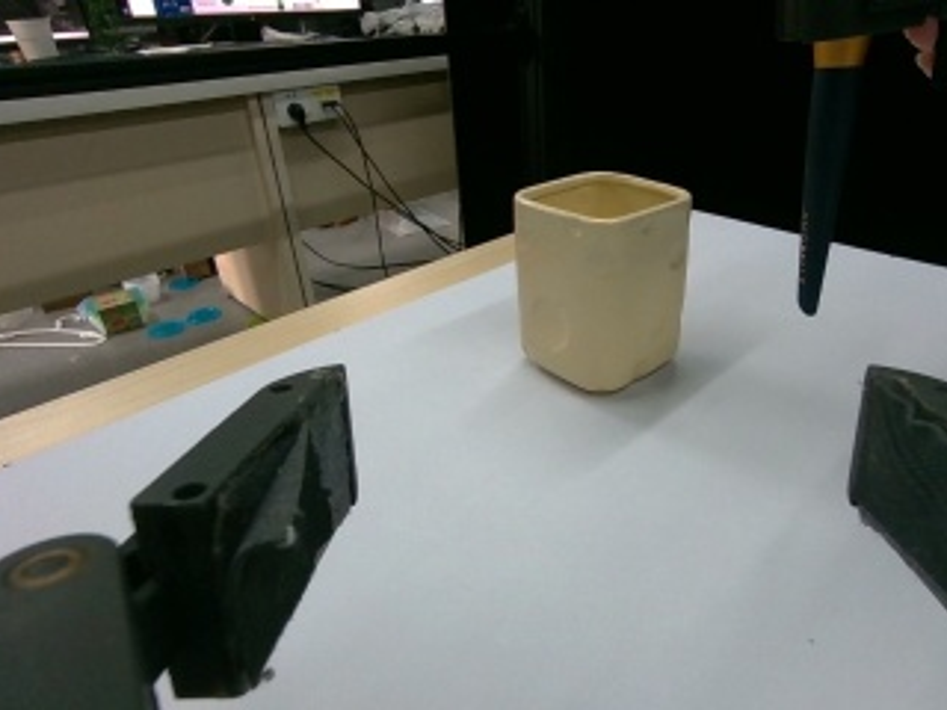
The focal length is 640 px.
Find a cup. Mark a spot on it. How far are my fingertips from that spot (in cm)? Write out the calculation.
Where the fingertips would meet: pixel (607, 396), depth: about 11.4 cm
Cup: pixel (602, 279), depth: about 34.2 cm
Forward = object depth - fingertip depth = 34.2 - 11.4 = 22.8 cm
Right of the fingertips: about 1.6 cm
Down from the fingertips: about -4.7 cm
Total distance = sqrt(forward^2 + right^2 + down^2) = sqrt(22.8^2 + 1.6^2 + (-4.7)^2) = 23.3 cm
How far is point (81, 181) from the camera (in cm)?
128.6
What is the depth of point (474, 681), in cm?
22.7
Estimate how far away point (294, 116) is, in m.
1.520
